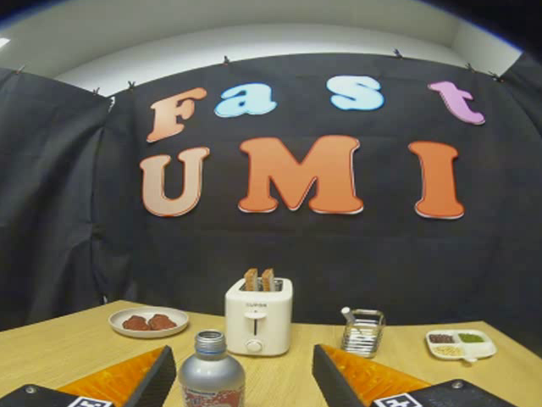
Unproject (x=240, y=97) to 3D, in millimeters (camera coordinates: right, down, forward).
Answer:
(-98, -465, 975)

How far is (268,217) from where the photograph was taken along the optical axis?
2.959 ft

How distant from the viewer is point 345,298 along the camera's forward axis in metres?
0.81

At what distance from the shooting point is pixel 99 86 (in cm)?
125.0

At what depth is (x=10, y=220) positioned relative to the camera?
0.62 m

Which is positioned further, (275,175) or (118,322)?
(275,175)

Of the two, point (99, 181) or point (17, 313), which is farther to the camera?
point (99, 181)

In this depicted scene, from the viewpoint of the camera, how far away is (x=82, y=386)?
6.8 cm

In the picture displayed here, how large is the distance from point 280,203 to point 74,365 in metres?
0.77

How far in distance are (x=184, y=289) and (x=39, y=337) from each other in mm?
590

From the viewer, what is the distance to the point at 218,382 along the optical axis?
0.671 ft

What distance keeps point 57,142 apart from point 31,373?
0.98 meters

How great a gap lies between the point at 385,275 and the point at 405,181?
34.0 cm

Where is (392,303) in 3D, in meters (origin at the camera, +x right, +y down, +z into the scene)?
(0.400, 0.340, 0.773)

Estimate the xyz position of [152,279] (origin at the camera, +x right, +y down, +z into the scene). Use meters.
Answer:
(-0.470, 0.333, 0.983)

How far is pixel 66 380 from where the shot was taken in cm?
26.1

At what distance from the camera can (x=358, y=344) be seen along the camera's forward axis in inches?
18.96

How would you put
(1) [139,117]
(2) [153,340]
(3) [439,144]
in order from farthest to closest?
(1) [139,117]
(3) [439,144]
(2) [153,340]

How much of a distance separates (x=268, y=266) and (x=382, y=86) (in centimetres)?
83.9

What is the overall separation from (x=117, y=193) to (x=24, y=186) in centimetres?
38.8

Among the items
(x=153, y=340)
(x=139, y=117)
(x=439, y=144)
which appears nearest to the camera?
(x=153, y=340)

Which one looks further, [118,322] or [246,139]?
[246,139]

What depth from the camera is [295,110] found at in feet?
3.01
